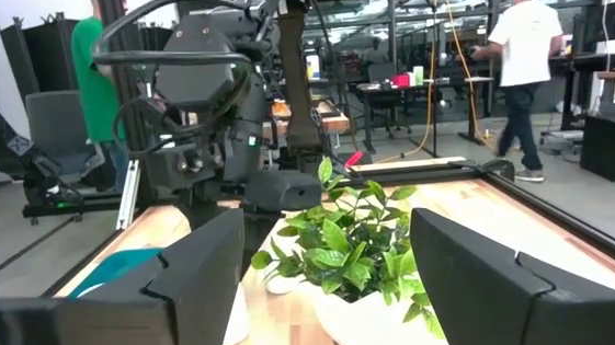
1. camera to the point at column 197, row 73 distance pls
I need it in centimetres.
The depth is 28.2 centimetres.
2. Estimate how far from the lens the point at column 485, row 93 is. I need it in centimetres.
432.3 centimetres.
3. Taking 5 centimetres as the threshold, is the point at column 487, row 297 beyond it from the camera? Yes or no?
yes
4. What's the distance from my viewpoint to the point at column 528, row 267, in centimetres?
It's about 7.0 centimetres away.
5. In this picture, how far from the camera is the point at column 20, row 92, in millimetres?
The camera is 3444 millimetres from the point at column 20, row 92.
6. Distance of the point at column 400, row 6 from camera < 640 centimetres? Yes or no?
yes
